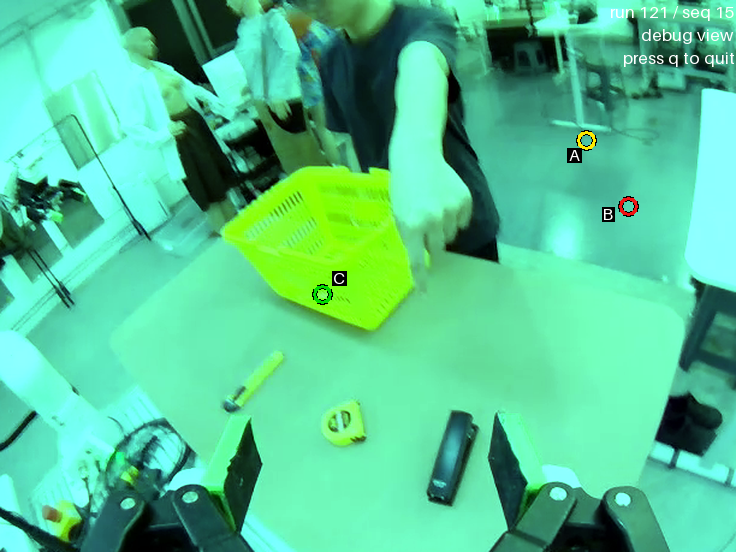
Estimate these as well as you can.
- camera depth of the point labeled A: 9.6 feet.
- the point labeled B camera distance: 7.3 feet.
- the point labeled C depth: 2.5 feet.
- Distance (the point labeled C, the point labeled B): 7.3 feet.
